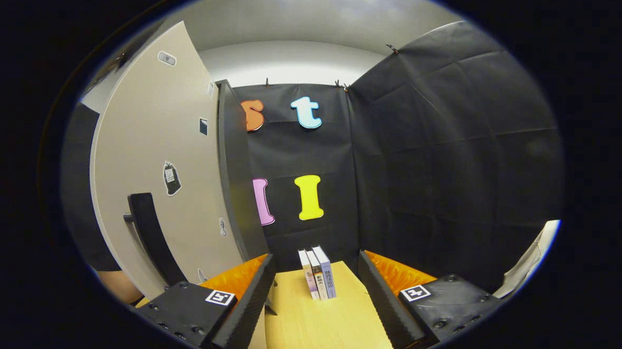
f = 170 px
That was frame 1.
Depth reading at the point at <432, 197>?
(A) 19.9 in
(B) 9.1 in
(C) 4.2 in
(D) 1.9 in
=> A
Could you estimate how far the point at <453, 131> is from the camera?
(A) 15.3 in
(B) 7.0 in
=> A
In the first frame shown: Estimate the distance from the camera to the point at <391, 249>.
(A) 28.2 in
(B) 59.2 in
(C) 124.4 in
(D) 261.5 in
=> A
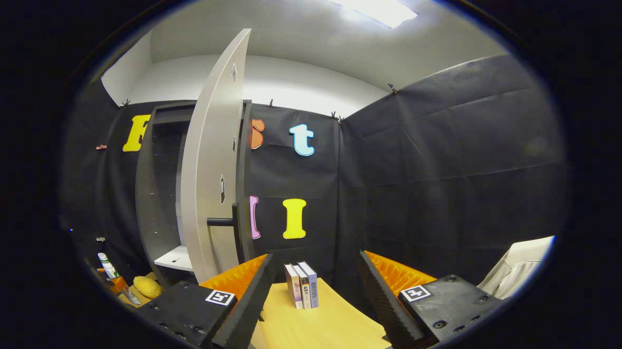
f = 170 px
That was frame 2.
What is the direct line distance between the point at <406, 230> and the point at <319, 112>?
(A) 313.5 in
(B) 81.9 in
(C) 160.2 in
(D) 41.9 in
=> D
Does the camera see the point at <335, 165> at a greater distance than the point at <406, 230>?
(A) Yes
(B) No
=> A
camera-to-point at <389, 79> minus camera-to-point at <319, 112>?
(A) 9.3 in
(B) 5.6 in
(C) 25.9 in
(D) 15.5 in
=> D
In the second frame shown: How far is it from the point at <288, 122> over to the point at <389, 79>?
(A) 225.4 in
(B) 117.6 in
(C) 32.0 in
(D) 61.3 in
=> D
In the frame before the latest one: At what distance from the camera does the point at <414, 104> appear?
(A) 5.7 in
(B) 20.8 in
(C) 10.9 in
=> B
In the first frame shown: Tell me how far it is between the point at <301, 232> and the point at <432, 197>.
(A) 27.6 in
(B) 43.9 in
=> A
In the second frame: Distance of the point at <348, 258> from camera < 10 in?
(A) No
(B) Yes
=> A
